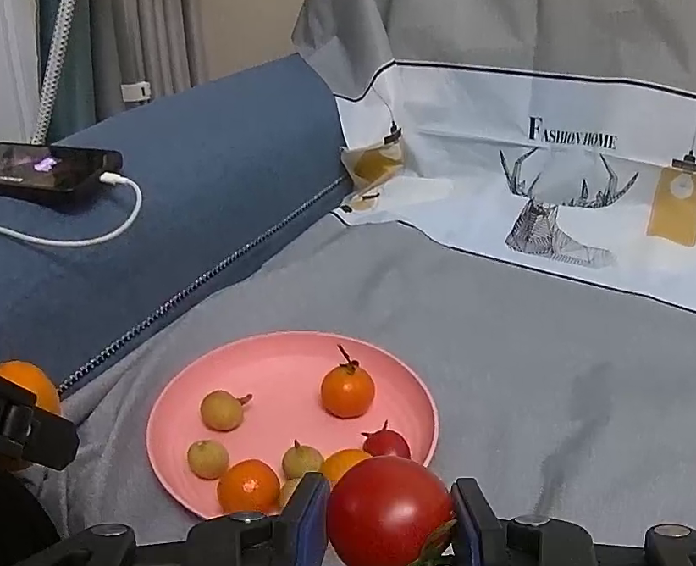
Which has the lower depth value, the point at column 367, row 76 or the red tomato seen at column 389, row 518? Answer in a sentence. Looking at the point at column 367, row 76 and the red tomato seen at column 389, row 518, what sits nearer the lens is the red tomato seen at column 389, row 518.
